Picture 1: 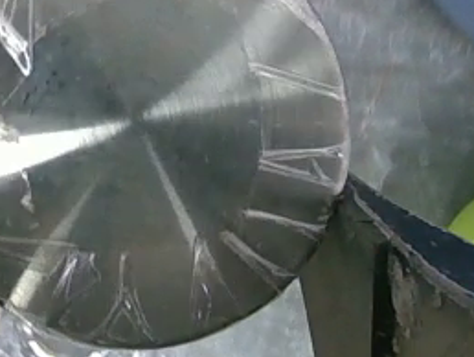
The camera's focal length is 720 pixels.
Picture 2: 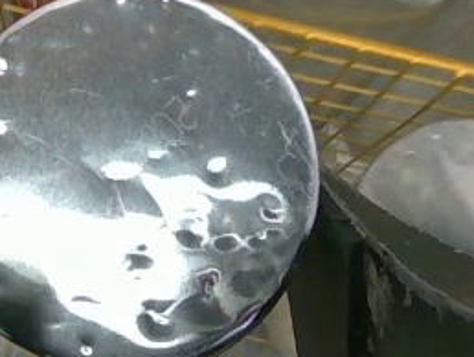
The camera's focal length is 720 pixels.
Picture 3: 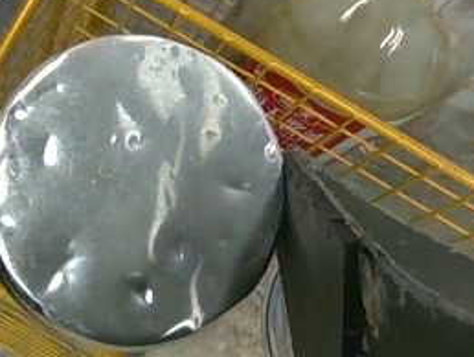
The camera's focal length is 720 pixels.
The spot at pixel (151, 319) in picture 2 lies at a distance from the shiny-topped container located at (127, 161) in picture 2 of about 2.3 cm.
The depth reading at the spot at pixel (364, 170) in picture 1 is 37.3 cm.
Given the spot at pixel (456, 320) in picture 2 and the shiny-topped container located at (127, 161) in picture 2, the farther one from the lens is the shiny-topped container located at (127, 161) in picture 2.
